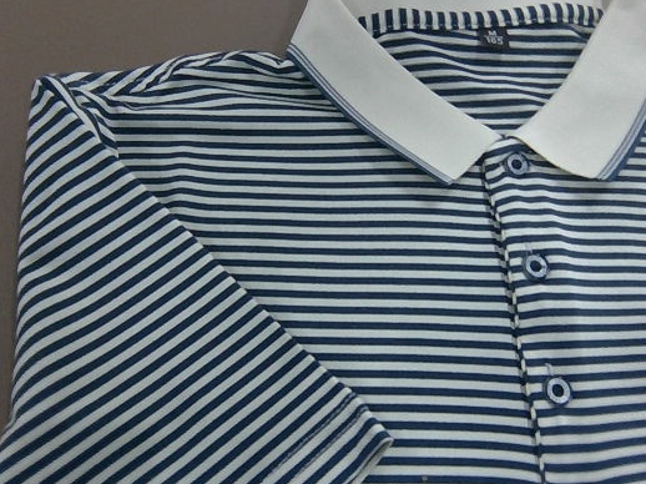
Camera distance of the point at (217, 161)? The depth is 0.254 m.
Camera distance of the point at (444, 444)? The depth is 0.213 m.
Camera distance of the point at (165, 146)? The depth is 0.254 m.
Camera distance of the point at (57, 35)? The depth is 0.276 m.
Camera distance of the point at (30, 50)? The depth is 0.272 m.
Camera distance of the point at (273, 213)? The depth is 0.246 m.
